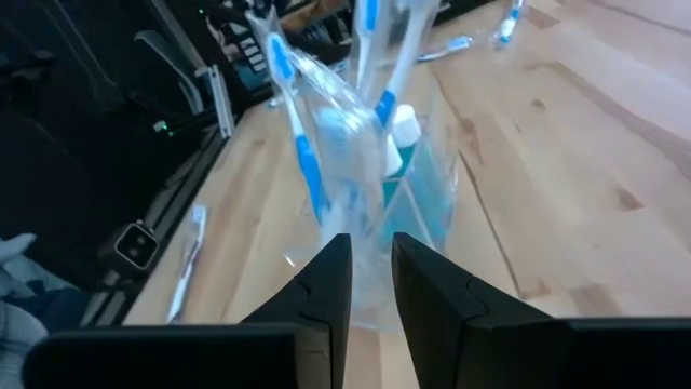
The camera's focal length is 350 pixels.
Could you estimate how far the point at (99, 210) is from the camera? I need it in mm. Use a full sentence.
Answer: Looking through the camera, the point at (99, 210) is about 2388 millimetres away.
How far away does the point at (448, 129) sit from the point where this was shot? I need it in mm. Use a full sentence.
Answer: The point at (448, 129) lies at roughly 367 millimetres from the camera.
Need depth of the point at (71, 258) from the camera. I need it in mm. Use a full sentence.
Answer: The point at (71, 258) is at a depth of 2102 millimetres.
